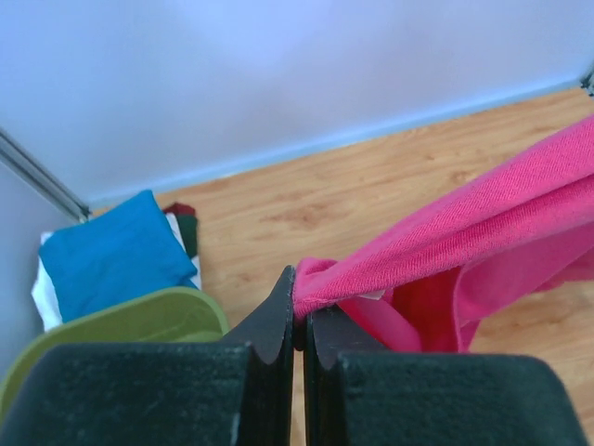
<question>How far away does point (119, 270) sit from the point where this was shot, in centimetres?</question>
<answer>55 centimetres, roughly.</answer>
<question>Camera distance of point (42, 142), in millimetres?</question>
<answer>Estimated at 634 millimetres.</answer>
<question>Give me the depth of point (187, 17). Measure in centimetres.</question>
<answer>I'd say 52 centimetres.</answer>
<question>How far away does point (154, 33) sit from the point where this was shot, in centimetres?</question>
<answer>I'd say 53 centimetres.</answer>
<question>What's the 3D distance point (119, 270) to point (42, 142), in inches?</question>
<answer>Roughly 12 inches in a straight line.</answer>
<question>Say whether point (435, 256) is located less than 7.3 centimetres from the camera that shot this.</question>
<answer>No.</answer>
